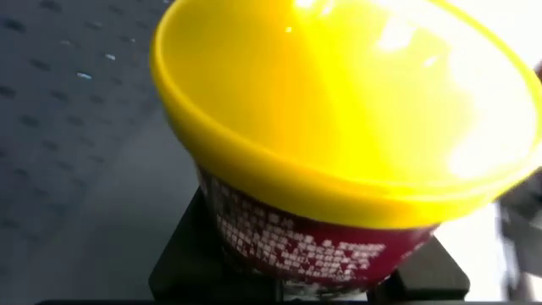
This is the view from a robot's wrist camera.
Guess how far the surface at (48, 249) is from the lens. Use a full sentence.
The surface at (48, 249) has a depth from the camera of 8.3 inches.
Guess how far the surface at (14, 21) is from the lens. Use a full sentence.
The surface at (14, 21) has a depth from the camera of 6.3 inches.
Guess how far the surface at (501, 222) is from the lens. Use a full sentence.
The surface at (501, 222) has a depth from the camera of 17.6 inches.
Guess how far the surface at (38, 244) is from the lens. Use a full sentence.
The surface at (38, 244) has a depth from the camera of 8.3 inches.
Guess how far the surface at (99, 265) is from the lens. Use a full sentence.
The surface at (99, 265) has a depth from the camera of 8.2 inches.
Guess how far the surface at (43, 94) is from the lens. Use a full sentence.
The surface at (43, 94) has a depth from the camera of 7.4 inches.
